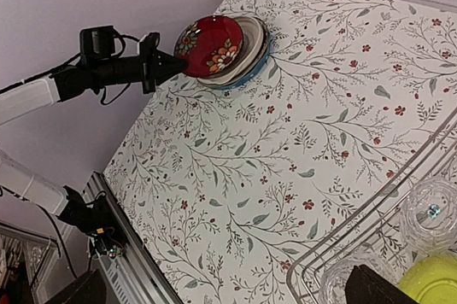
narrower than 30cm, the red floral plate at (209, 43)?
[A] No
[B] Yes
[B]
Which is closer to the camera if you compare the red floral plate at (209, 43) and the dish rack at (456, 154)?
[A] the red floral plate
[B] the dish rack
[B]
Compute the depth of the lime-green bowl at (441, 282) in camera coordinates.
[A] 37cm
[B] 21cm
[B]
